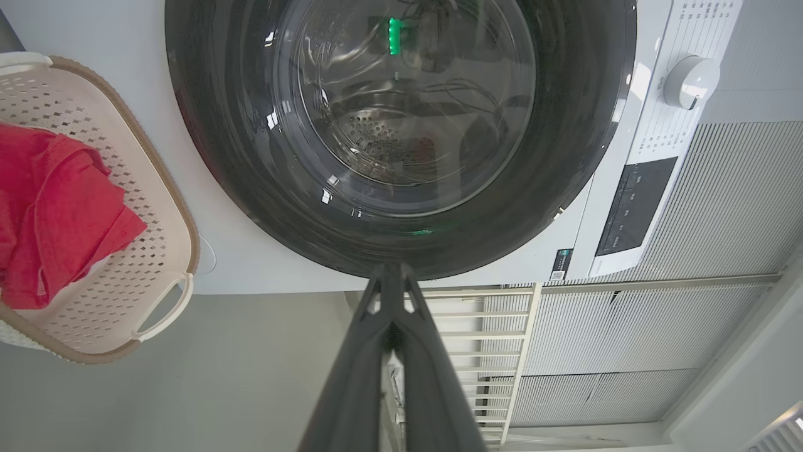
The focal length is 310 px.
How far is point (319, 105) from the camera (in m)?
0.376
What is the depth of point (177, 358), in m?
0.554
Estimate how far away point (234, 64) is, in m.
0.309
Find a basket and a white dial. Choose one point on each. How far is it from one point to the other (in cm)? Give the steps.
Basket: pixel (115, 309), depth ≈ 35.9 cm
White dial: pixel (692, 79), depth ≈ 32.0 cm
Difference across the image ≈ 72.3 cm
Depth difference = 35.9 - 32.0 = 3.9 cm
Straight-line distance = sqrt(difference across the image^2 + depth difference^2) = sqrt(72.3^2 + 3.9^2) = 72.4 cm
